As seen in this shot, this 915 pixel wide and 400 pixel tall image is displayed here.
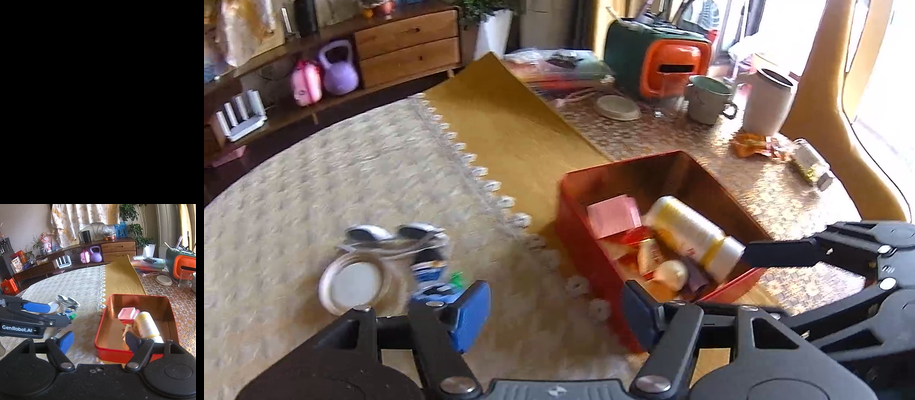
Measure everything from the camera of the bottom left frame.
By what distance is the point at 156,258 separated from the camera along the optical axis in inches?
21.27

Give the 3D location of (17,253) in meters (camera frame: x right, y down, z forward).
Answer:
(-1.771, -1.096, 1.827)

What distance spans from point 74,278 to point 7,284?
2.320m

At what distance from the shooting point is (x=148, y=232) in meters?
1.394

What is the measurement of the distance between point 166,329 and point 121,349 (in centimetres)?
14.1

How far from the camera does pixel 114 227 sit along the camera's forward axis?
1.530m

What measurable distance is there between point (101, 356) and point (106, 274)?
0.457m

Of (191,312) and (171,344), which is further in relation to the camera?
(191,312)

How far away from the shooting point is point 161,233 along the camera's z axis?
123.7cm

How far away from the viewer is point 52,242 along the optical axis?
1.774 m

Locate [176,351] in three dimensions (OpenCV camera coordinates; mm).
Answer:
(60, 37, 65)

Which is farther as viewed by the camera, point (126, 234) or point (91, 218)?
point (126, 234)

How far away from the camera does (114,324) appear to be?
1.078 feet

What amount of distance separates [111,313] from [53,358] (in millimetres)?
303

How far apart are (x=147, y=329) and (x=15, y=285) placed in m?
2.686

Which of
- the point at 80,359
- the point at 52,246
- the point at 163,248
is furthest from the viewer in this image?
the point at 52,246

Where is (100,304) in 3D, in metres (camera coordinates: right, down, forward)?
(0.008, 0.009, 0.411)

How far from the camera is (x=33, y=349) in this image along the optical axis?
66mm

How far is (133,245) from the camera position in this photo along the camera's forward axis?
4.724 ft

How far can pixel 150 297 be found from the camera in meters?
0.308

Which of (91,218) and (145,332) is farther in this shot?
(91,218)

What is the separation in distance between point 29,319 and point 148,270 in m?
0.579

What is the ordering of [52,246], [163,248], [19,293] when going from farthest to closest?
1. [52,246]
2. [163,248]
3. [19,293]
